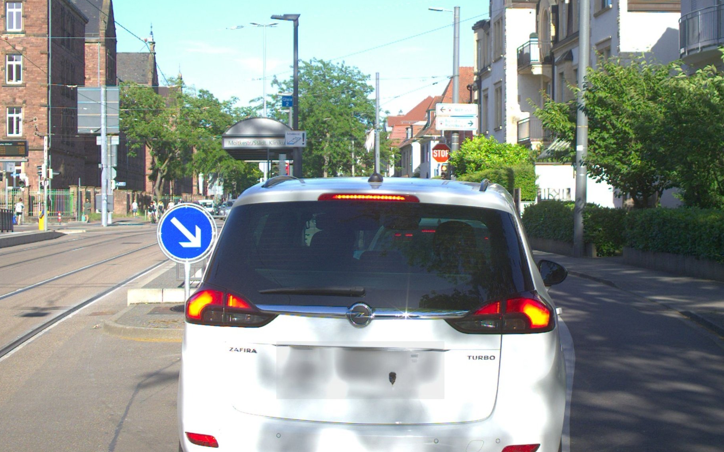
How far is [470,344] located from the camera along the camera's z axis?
5774mm

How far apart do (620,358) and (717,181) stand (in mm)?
16355

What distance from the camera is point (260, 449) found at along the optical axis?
229 inches

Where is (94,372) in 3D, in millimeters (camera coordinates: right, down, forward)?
(-2352, 1280, 11956)

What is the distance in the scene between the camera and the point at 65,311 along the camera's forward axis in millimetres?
18254

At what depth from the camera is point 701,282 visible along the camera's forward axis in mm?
24618

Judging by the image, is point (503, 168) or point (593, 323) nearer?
point (593, 323)

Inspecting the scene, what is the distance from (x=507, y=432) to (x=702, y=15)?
3630 centimetres

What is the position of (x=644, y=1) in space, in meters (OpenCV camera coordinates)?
(10.25, -8.09, 49.43)

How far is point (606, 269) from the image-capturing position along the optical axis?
29.3 m

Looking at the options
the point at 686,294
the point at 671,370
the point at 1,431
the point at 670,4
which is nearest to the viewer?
the point at 1,431

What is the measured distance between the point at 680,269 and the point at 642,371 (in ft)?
50.9

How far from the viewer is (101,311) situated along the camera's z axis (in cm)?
1833

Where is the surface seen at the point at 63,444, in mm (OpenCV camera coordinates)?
(-1875, 1361, 8549)

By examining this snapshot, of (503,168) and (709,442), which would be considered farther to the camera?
(503,168)

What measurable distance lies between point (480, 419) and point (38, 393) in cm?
573

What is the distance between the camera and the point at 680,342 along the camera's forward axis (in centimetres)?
1530

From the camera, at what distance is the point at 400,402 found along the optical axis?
580 cm

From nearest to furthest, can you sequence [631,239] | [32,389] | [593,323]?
1. [32,389]
2. [593,323]
3. [631,239]

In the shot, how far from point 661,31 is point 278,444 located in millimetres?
45886

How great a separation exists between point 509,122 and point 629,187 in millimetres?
33024

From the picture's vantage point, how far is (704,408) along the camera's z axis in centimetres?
1060

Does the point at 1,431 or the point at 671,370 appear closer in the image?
the point at 1,431
